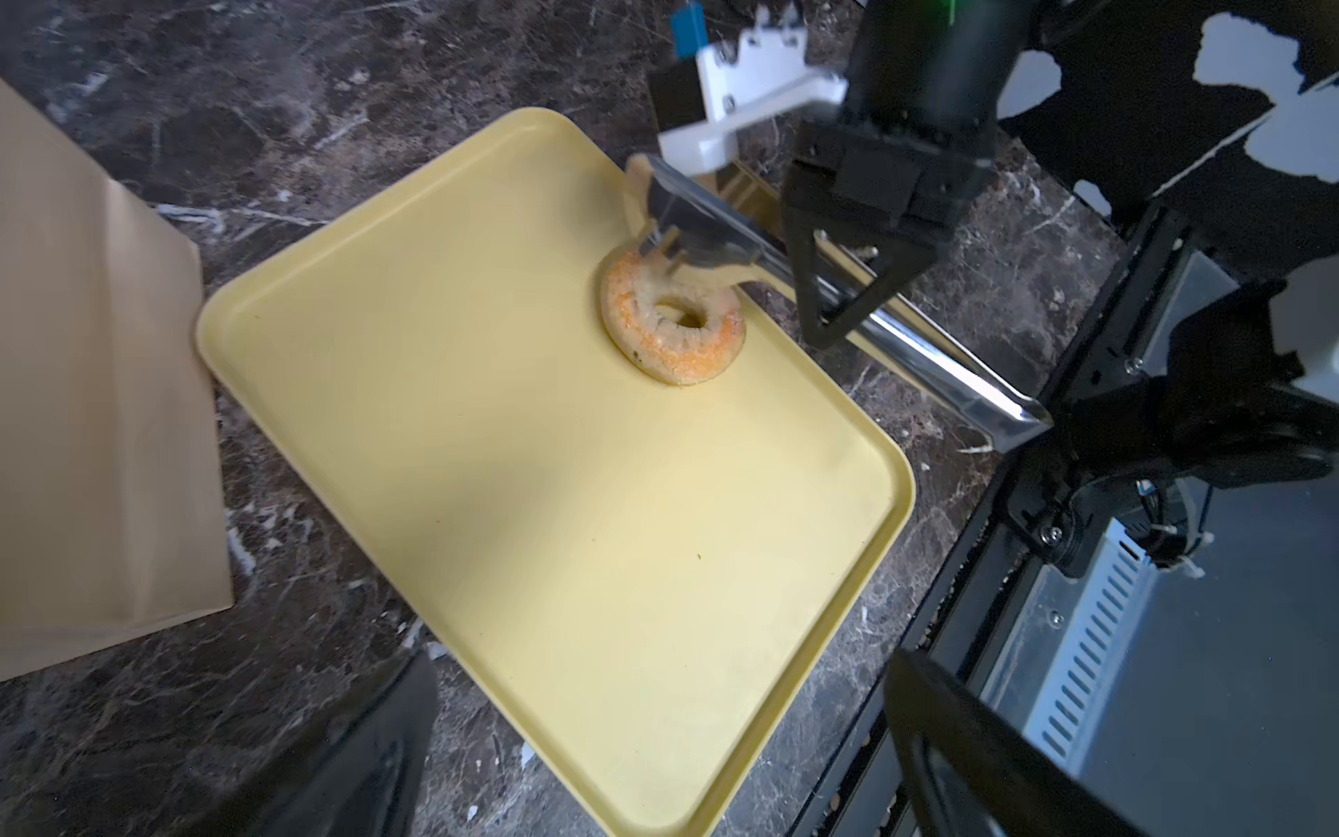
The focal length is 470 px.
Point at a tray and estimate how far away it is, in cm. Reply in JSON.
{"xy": [634, 538], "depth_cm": 28.2}
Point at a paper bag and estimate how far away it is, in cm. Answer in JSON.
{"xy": [114, 542], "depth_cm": 19.5}
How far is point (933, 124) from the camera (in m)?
0.170
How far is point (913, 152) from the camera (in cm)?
16.8
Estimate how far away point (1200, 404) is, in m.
0.267
